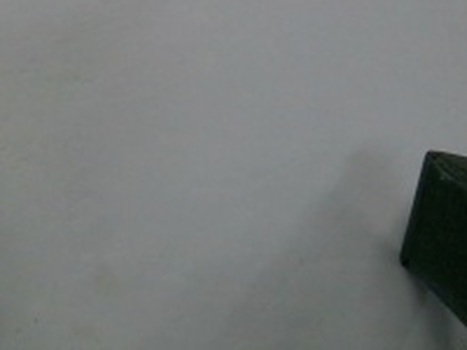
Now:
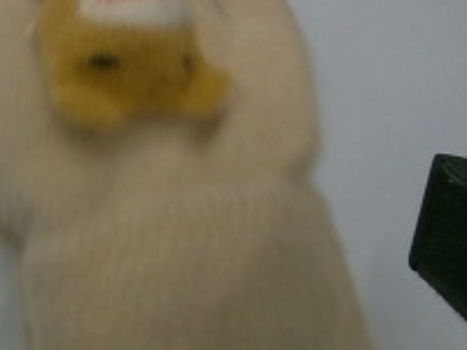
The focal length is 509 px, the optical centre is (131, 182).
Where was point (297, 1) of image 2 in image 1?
out of view
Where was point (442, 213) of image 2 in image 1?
on the gripper
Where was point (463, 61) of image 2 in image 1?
out of view
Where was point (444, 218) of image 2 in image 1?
on the gripper
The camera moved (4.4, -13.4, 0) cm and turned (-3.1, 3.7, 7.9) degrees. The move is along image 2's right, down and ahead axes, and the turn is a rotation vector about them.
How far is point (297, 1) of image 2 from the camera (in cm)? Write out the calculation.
Match in image 1: out of view, so can't triangulate
Depth ≈ 18.1 cm
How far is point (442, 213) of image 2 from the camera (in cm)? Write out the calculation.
Match in image 1: it moves with the camera, so can't triangulate
Depth ≈ 7.7 cm
